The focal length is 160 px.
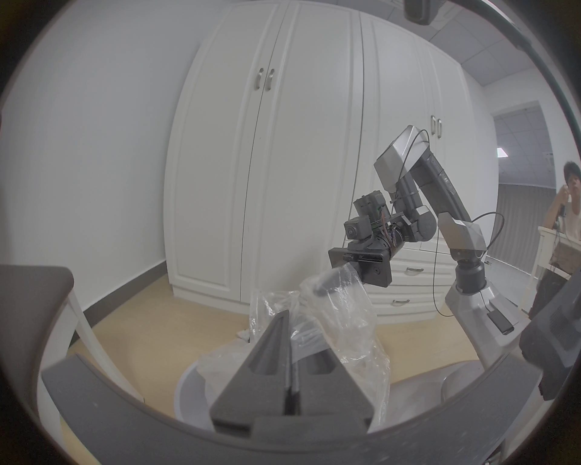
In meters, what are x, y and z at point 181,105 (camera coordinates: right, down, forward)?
(-0.487, -0.574, 0.488)

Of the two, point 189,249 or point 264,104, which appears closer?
point 264,104

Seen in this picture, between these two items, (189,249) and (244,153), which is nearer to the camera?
(244,153)

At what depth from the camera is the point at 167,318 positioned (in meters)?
0.55

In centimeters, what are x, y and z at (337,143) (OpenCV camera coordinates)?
(17.8, -33.6, 52.4)

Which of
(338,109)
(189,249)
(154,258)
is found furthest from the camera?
(154,258)

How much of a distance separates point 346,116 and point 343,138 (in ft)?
0.32

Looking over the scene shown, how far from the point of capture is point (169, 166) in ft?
1.81

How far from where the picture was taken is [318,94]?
479mm

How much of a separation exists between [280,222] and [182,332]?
2.041 ft

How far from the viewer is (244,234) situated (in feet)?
2.00

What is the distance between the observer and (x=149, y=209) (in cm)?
67.8

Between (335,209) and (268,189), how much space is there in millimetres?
263

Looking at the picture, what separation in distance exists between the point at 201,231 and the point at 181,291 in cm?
38.3

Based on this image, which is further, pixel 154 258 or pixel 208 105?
pixel 154 258

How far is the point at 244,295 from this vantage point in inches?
26.46

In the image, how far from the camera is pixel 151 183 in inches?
25.90

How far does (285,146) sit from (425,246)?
76.7 cm

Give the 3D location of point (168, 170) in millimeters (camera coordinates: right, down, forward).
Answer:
(-538, -278, 555)

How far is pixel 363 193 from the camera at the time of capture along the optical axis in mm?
564

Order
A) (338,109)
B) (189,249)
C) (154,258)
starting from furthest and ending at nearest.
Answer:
(154,258) > (189,249) > (338,109)

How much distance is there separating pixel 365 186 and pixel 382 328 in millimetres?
725

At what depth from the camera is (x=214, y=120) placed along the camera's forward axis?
1.670ft
